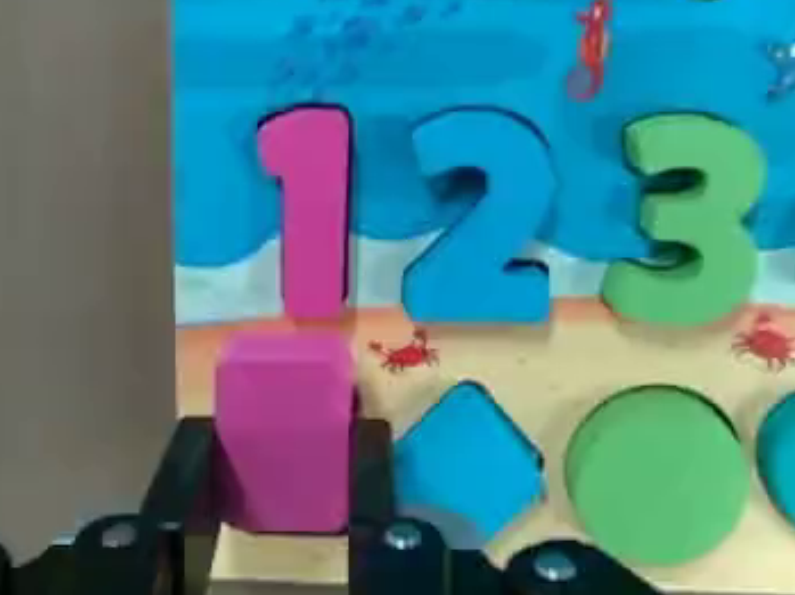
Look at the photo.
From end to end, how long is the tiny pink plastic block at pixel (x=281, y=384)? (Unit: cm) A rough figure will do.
Around 3 centimeters, longest side.

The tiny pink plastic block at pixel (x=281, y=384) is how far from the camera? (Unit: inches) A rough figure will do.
The depth is 6 inches.

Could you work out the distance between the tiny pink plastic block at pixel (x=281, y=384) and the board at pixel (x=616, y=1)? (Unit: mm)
Best guess: 89 millimeters.

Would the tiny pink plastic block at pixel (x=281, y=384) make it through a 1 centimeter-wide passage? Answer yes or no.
no

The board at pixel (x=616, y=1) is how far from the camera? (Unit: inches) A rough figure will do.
6 inches or so.

